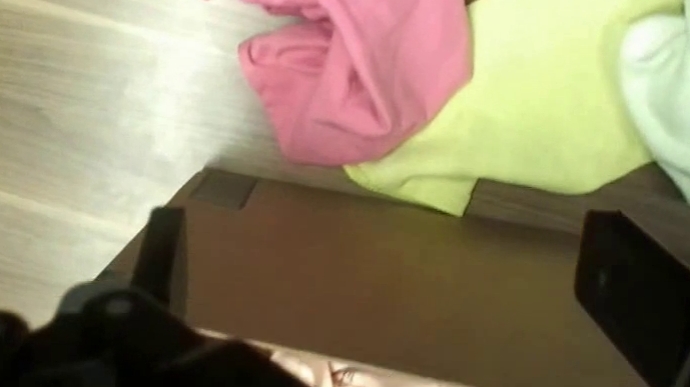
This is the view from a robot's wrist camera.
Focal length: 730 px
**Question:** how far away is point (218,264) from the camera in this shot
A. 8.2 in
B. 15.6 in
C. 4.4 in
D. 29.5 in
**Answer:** B

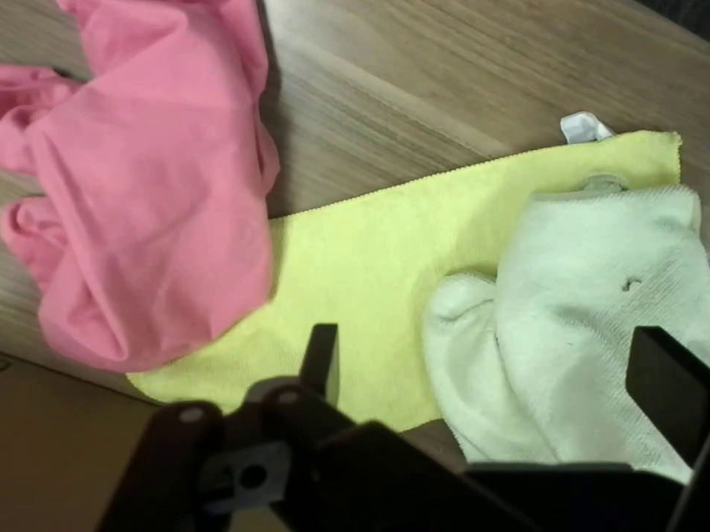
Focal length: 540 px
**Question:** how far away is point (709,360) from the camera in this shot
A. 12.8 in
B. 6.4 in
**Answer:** A

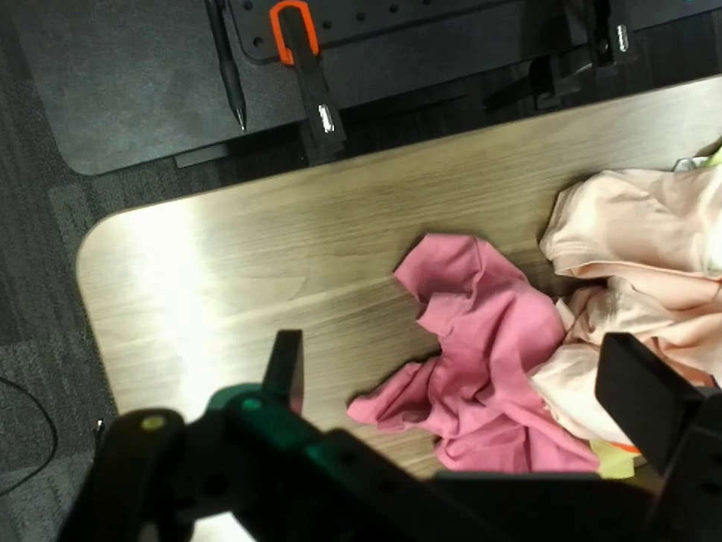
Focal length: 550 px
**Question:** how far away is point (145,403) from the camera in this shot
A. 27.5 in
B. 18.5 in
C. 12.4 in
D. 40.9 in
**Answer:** B

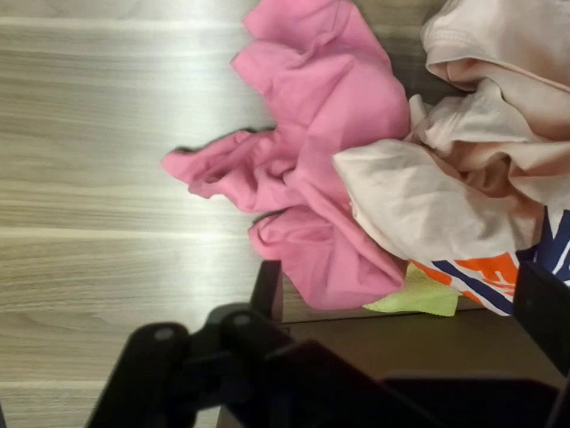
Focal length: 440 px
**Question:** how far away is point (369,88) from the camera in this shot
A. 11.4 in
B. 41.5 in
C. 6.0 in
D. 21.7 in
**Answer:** A

